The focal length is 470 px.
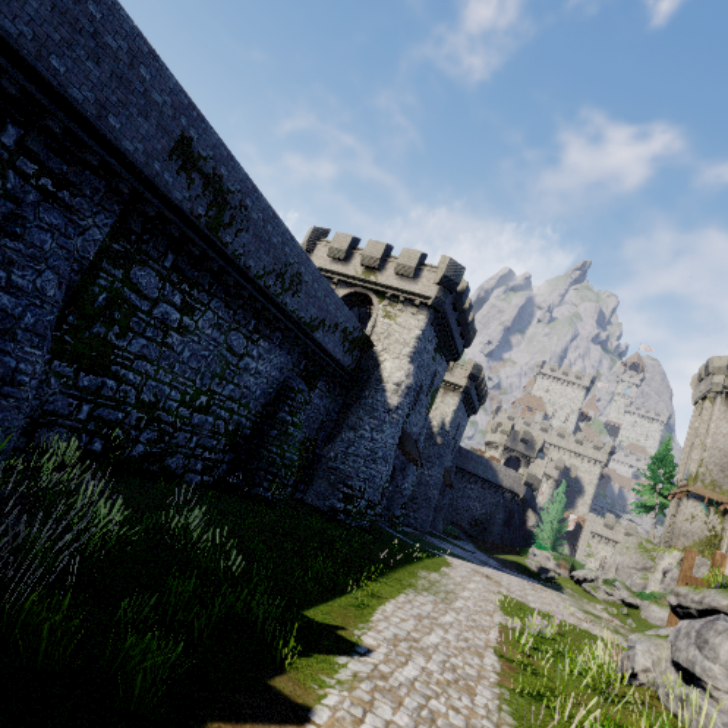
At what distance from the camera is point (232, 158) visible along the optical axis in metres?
14.6

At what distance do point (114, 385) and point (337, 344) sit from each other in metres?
12.6

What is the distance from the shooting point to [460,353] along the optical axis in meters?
38.1

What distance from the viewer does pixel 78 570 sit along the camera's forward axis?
7.20m

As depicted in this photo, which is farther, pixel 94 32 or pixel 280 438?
pixel 280 438

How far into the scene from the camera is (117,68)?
10.8 metres

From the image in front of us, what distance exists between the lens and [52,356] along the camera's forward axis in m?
12.0

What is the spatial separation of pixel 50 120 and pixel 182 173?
11.5ft

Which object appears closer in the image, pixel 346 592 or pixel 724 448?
pixel 346 592

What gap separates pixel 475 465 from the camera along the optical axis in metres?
61.0

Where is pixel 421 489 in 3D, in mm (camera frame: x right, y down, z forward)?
(5437, 11945, 44632)

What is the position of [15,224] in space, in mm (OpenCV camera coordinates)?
(-7505, -3004, 10167)

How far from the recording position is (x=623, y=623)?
106 ft

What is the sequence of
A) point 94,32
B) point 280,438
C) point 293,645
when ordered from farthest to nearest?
point 280,438 → point 94,32 → point 293,645

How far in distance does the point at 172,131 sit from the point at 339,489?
1972 cm

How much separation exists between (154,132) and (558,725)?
51.9 ft

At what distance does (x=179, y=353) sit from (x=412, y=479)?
77.1 feet

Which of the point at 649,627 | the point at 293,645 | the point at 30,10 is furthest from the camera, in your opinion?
the point at 649,627

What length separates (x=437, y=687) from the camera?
8252mm

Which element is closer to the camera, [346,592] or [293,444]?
[346,592]

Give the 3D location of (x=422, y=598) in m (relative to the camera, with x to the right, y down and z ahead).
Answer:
(1.82, 7.27, 14.63)

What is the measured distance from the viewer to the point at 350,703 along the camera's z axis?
6503 mm

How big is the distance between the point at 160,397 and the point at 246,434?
18.9 feet
